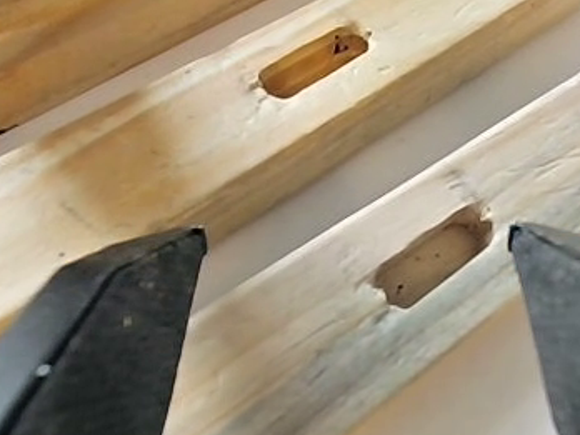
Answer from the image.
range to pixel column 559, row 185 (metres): 0.11
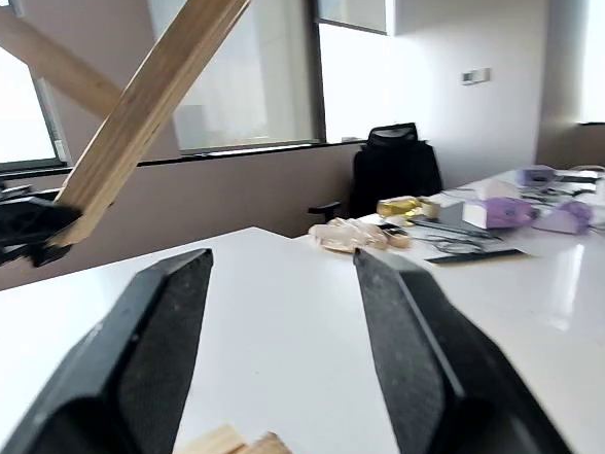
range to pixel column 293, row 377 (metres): 0.37
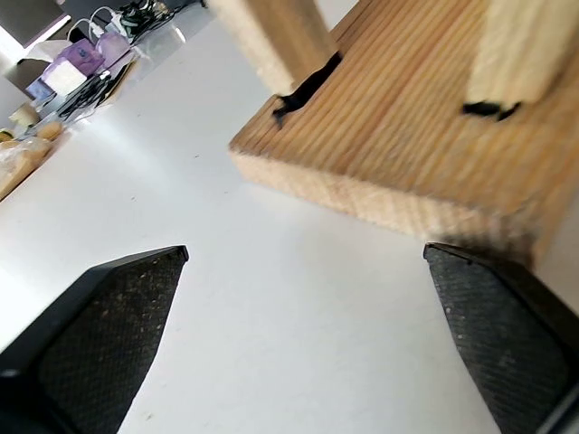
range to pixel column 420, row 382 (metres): 0.08
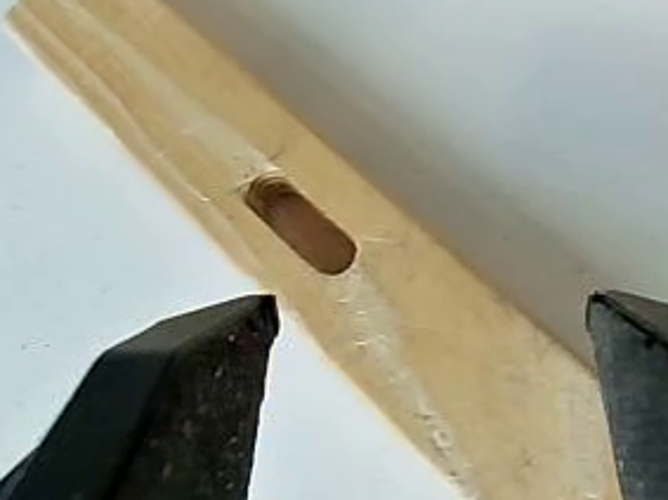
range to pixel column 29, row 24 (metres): 0.21
